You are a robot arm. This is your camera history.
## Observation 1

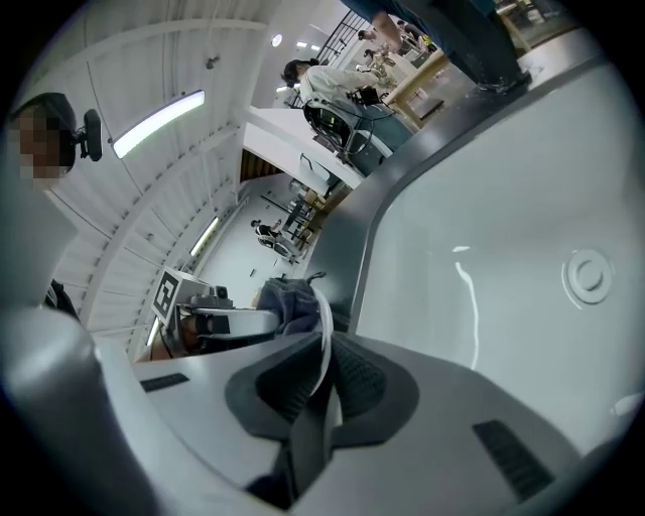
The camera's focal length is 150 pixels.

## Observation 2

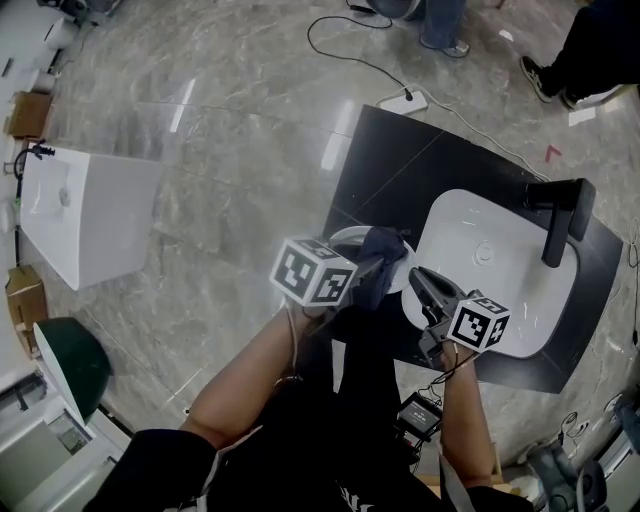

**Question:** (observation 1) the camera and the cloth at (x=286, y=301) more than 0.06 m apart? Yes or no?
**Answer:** yes

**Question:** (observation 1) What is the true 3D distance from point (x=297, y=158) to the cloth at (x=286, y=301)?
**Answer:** It's about 3.81 m.

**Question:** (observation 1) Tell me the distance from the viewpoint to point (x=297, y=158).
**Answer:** I'd say 3.12 m.

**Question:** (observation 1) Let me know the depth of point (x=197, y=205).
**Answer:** Somewhere near 2.62 m.

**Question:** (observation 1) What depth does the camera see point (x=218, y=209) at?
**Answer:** Close to 3.36 m.

